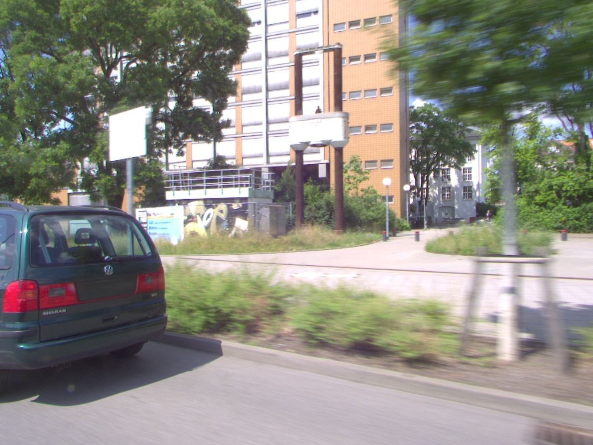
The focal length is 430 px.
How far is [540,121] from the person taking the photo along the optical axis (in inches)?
163

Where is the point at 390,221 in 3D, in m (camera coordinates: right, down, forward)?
(6.73, -0.10, 30.74)

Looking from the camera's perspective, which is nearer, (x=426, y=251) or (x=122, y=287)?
(x=122, y=287)

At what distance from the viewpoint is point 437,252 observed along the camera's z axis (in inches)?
593

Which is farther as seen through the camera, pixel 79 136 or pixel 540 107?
pixel 79 136

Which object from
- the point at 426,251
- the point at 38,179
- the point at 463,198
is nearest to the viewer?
the point at 426,251

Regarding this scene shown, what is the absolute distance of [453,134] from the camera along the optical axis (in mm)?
65011

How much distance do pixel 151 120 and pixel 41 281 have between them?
417 centimetres

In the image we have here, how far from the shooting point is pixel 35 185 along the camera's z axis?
22.9 meters

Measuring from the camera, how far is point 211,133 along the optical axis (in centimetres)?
2875

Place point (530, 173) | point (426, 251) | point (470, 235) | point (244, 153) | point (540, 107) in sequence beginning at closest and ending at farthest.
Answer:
point (540, 107)
point (470, 235)
point (426, 251)
point (530, 173)
point (244, 153)

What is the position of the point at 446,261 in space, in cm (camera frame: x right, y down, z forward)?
(448, 112, 1284)

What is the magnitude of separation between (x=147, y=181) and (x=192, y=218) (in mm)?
4846

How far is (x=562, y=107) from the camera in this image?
393 cm

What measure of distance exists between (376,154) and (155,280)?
140ft

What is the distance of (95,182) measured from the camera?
23.0m

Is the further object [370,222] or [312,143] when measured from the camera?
[370,222]

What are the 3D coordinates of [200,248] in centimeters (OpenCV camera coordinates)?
(-388, 103, 1705)

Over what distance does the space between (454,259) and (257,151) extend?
3838 cm

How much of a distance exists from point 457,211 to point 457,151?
1640 cm

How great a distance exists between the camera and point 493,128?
4.70 metres

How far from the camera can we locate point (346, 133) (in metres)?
24.2

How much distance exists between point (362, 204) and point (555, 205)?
13977 mm
